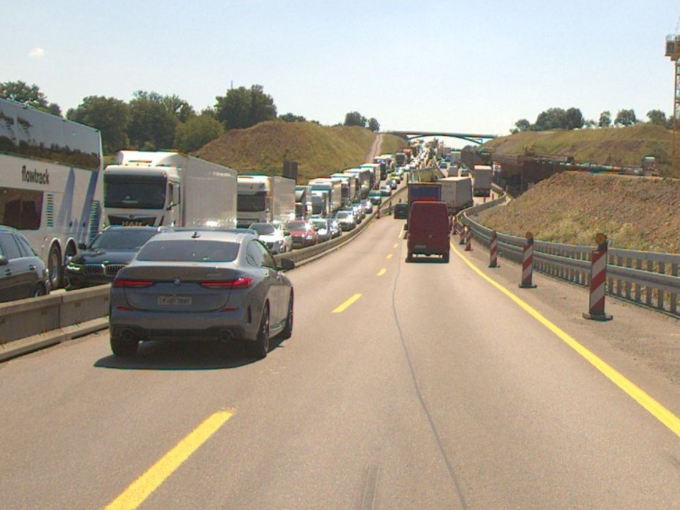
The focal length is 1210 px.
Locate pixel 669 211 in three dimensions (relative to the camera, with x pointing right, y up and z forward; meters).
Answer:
(17.67, 2.21, 63.47)

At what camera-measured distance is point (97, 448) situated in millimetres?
8618

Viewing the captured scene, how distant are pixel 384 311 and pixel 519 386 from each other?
1167 cm

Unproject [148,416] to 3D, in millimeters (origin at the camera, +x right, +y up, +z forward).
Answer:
(-1534, -1248, 10022)

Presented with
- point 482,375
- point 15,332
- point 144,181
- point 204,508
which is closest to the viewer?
point 204,508

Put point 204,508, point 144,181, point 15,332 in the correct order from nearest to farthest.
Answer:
point 204,508 → point 15,332 → point 144,181

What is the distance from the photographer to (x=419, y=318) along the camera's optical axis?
70.6 ft

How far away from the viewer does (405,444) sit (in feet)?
28.4

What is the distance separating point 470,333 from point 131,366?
21.1 ft

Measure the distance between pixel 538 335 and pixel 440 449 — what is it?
9.94m

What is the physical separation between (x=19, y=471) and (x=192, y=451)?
118 cm

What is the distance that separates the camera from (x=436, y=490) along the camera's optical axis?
719cm

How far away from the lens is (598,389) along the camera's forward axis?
1174cm

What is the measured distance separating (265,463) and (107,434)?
1.72 metres

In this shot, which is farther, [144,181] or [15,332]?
[144,181]

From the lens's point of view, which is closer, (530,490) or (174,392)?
(530,490)

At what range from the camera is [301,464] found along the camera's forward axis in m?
8.11

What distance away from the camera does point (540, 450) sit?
8.57 meters

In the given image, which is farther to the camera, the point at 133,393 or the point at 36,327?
the point at 36,327

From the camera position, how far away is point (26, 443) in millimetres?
8843

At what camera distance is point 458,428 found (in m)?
9.43

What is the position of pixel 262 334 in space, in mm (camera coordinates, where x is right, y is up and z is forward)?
(-848, -832, 13495)

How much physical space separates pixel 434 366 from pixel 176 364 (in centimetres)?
291
